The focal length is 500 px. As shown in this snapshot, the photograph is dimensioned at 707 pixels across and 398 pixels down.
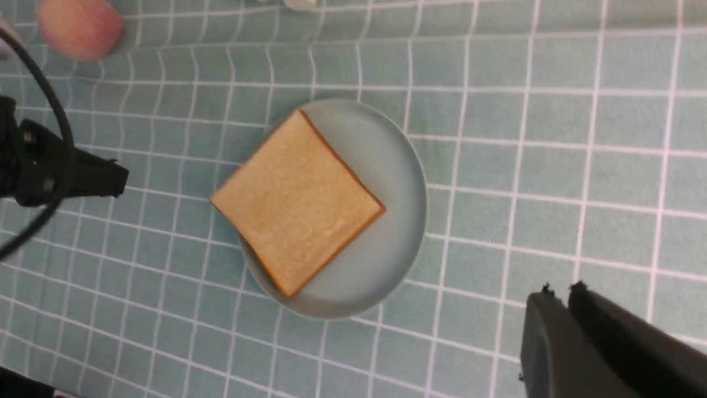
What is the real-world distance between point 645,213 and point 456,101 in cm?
16.3

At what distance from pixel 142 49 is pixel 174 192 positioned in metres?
0.178

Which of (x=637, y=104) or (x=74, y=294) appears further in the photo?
(x=74, y=294)

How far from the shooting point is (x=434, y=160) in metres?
0.415

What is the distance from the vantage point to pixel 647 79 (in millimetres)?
356

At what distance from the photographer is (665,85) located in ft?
1.152

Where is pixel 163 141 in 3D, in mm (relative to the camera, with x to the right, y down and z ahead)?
(-217, -72, 545)

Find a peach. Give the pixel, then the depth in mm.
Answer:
(80, 27), 536 mm

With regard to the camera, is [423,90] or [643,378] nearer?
[643,378]

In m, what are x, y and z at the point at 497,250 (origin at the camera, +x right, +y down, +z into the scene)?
(0.103, 0.033, 0.386)

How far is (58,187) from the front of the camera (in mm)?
345

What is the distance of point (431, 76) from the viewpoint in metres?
0.423

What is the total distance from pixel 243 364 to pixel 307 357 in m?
0.070

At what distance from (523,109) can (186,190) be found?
1.120 ft

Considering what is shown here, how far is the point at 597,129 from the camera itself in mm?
366

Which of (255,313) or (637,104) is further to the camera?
(255,313)

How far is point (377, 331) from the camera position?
418 millimetres

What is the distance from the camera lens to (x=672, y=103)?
13.73 inches
